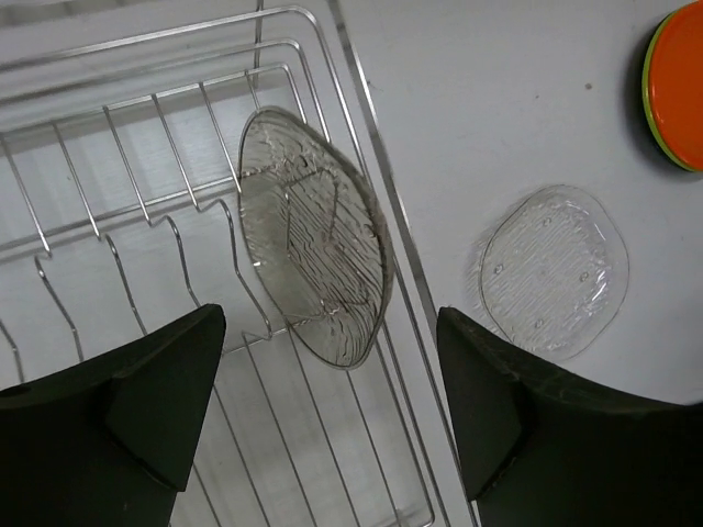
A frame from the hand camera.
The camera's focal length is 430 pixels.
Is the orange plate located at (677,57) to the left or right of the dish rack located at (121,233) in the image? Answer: right
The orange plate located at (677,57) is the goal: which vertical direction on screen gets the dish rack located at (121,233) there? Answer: up
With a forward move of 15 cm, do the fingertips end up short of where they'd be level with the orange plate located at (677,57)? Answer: yes
